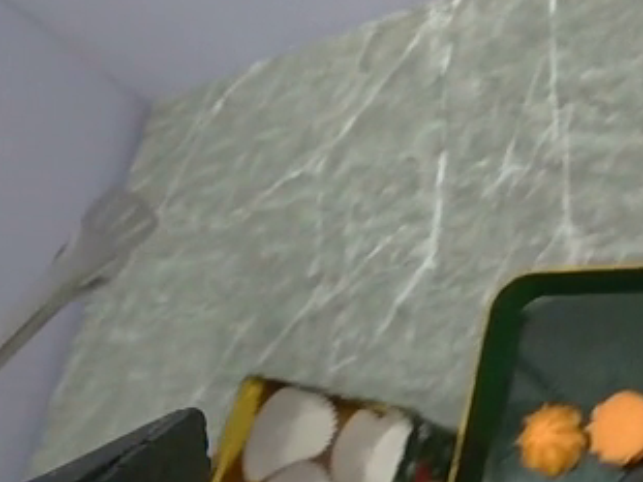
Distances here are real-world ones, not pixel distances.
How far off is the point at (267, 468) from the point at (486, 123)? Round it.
30 cm
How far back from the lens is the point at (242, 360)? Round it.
70 cm
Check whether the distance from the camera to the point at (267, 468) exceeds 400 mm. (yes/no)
Yes
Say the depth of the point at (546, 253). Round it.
53 cm
